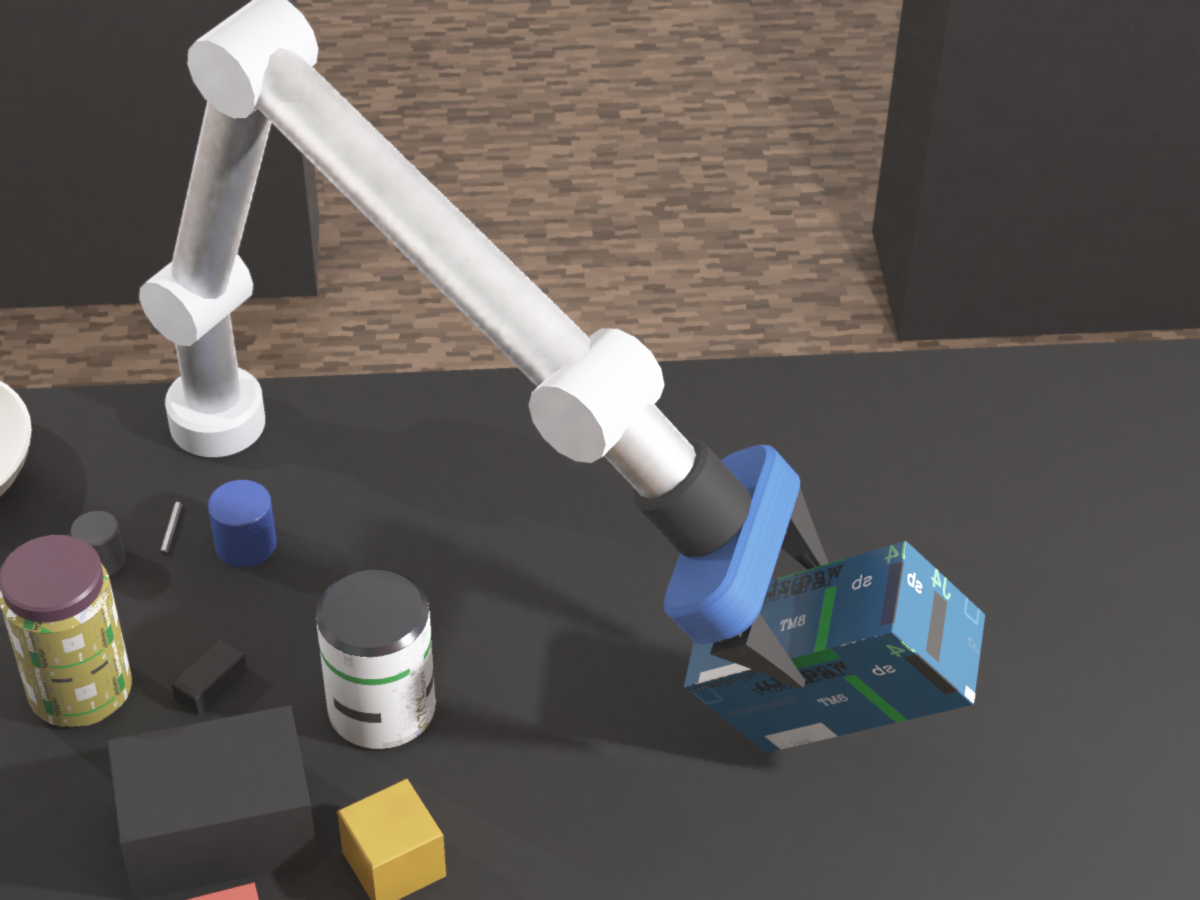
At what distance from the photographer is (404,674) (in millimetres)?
1458

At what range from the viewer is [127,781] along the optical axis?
1411 mm

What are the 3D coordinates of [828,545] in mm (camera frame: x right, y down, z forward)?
(169, 71, 1643)

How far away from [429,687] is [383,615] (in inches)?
2.96

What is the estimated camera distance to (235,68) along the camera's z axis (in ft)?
4.490

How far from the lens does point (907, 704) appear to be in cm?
139.6

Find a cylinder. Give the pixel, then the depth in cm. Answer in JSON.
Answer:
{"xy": [102, 538], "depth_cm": 158.9}

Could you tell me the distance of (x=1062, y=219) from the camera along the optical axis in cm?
280.0

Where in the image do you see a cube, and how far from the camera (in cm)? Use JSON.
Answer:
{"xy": [392, 842], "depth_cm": 140.2}

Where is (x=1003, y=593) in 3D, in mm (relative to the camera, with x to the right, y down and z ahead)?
(293, 104, 1614)

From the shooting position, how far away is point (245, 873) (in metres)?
1.437

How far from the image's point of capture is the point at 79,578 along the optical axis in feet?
4.741

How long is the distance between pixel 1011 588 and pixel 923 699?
0.256 meters

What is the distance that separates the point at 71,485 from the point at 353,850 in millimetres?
419

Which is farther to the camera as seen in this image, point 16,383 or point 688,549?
point 16,383

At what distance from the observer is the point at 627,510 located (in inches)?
65.54

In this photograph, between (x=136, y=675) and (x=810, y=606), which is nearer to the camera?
(x=810, y=606)

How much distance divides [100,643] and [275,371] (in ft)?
4.717

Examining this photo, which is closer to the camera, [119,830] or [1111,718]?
[119,830]
